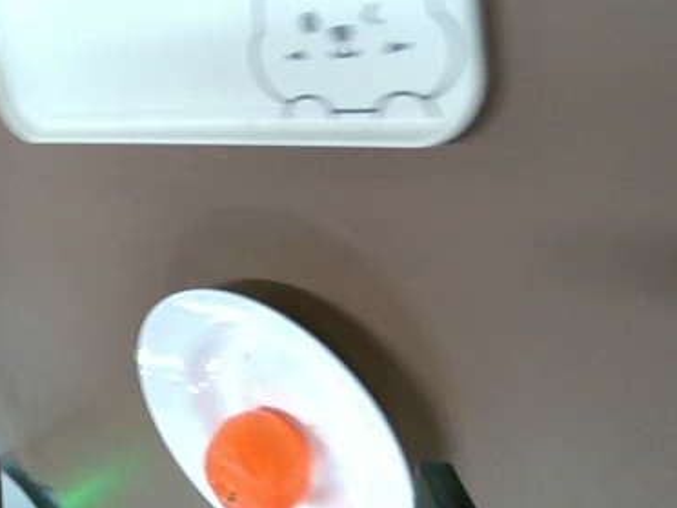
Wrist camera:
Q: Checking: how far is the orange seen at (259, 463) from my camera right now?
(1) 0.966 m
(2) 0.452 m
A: (2) 0.452 m
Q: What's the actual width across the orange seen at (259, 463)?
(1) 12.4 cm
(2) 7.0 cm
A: (2) 7.0 cm
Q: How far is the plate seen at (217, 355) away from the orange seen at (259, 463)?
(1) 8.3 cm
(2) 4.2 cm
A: (1) 8.3 cm
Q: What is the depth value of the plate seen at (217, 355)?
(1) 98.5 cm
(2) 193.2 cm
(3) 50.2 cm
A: (3) 50.2 cm
